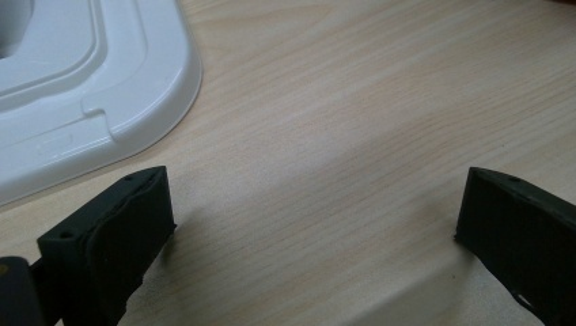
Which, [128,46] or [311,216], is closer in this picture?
[311,216]

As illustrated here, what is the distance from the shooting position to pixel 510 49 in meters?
0.135

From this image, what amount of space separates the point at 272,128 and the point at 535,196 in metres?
0.084

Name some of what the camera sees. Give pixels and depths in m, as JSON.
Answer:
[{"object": "white lid", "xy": [83, 88], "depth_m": 0.120}]

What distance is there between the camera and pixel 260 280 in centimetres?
9.4

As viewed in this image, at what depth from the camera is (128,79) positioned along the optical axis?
0.368ft

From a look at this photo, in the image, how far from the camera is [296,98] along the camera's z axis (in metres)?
0.124

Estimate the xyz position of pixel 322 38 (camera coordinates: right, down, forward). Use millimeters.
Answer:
(16, -59, 139)

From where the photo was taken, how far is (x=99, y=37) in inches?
5.01

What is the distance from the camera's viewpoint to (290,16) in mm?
145

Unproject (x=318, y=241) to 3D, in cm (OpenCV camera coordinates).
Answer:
(1.0, 2.6, 9.9)

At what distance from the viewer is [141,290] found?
9.3cm

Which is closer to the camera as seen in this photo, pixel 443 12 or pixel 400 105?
pixel 400 105

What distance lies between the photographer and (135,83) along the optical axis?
0.111m

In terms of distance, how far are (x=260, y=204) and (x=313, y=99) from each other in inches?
1.96

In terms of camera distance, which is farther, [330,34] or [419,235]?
[330,34]

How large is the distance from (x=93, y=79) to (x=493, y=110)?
16.6cm

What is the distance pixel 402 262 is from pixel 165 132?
98 millimetres
